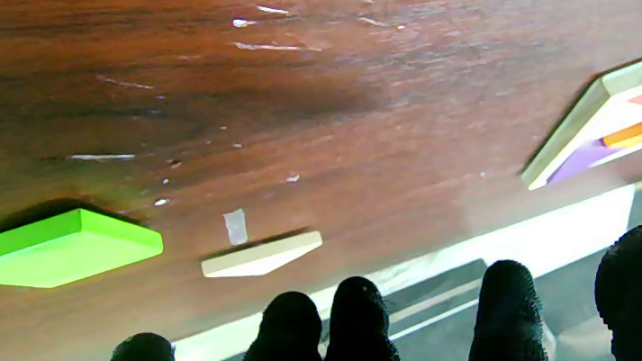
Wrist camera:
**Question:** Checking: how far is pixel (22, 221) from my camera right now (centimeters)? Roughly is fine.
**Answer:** 17 centimeters or so.

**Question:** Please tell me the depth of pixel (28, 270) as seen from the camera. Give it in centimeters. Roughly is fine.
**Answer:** 18 centimeters or so.

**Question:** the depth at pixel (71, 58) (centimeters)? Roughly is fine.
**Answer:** It's 10 centimeters away.

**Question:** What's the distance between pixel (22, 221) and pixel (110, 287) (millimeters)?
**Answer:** ~118 millimeters

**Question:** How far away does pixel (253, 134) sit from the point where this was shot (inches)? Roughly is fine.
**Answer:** 6 inches.

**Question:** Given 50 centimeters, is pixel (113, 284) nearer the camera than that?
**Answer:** Yes

